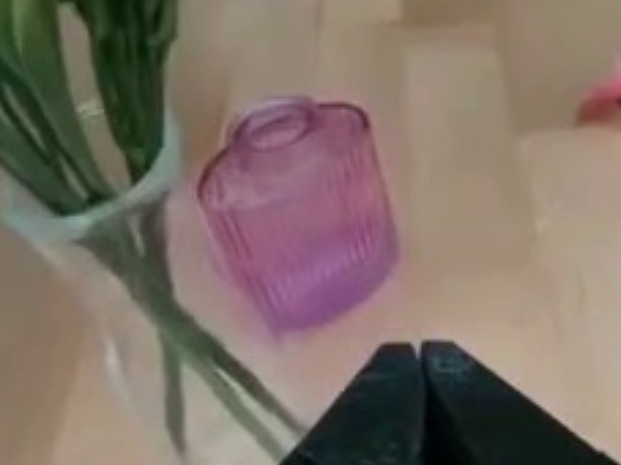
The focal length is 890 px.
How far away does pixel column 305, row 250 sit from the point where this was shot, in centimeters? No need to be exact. About 32 centimeters.
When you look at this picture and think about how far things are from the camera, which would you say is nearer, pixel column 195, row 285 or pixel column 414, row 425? Pixel column 414, row 425.
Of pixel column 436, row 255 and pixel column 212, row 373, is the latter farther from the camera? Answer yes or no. No.
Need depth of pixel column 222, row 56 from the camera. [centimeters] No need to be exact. About 50 centimeters.
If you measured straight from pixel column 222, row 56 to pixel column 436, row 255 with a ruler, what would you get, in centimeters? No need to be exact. About 21 centimeters.
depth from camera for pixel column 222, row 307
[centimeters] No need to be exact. About 36 centimeters.
